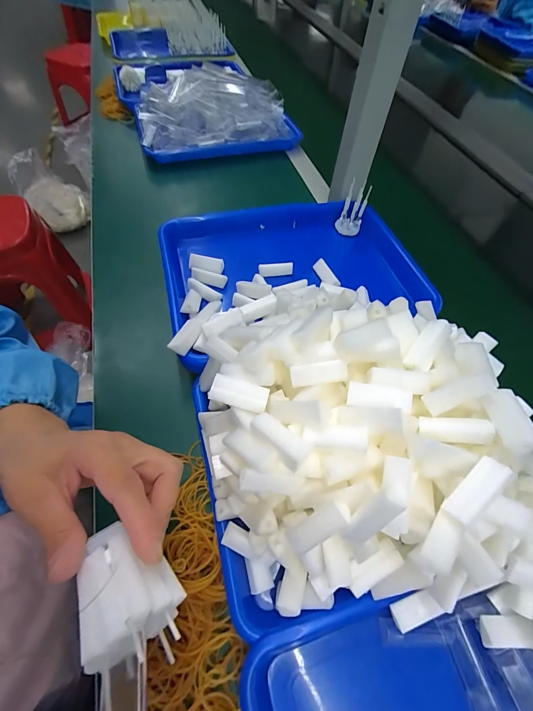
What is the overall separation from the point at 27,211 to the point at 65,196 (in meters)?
0.684

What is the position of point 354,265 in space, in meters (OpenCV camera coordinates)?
(0.145, -0.149, 0.508)

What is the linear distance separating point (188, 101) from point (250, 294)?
53.8 cm

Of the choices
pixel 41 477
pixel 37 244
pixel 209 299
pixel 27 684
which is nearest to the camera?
pixel 41 477

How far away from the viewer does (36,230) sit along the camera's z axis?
1015 mm

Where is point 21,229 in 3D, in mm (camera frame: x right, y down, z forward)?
(-778, -405, 1008)

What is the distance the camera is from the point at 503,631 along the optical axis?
220 millimetres

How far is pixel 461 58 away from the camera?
1390mm

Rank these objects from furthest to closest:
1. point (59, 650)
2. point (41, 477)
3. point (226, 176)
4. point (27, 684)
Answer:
point (226, 176) > point (59, 650) > point (27, 684) > point (41, 477)

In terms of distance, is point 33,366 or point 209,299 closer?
point 33,366

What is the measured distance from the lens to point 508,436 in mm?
203

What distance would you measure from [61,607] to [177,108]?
811 mm

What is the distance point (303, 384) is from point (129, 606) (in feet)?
0.556

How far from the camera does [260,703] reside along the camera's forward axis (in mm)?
227

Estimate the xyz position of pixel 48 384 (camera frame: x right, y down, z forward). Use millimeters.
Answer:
(-201, 26, 294)

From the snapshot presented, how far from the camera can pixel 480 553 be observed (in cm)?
20.6

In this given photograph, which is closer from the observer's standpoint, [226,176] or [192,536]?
[192,536]

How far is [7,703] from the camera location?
209mm

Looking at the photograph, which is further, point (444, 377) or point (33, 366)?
point (33, 366)

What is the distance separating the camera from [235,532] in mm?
264

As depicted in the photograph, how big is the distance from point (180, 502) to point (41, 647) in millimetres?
135

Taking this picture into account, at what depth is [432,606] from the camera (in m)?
0.241

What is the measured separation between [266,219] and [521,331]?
4.935ft
